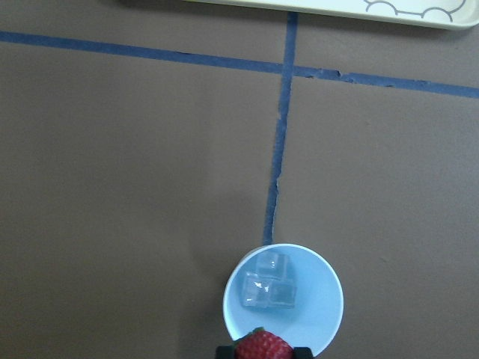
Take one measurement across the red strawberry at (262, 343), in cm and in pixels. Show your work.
Real size ≈ 2.2 cm
Opposite edges: (236, 343), (286, 343)
Apparent size = 286 - 236 = 50 px
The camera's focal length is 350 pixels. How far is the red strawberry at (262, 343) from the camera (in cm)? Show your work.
Distance from the camera = focal length * real size / apparent size = 350 * 2.2 / 50 = 15.4 cm
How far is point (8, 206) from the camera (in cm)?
30.3
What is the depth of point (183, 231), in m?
0.307
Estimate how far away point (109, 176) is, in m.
0.309
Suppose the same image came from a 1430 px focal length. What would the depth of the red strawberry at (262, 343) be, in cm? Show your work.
Distance from the camera = focal length * real size / apparent size = 1430 * 2.2 / 50 = 62.9 cm
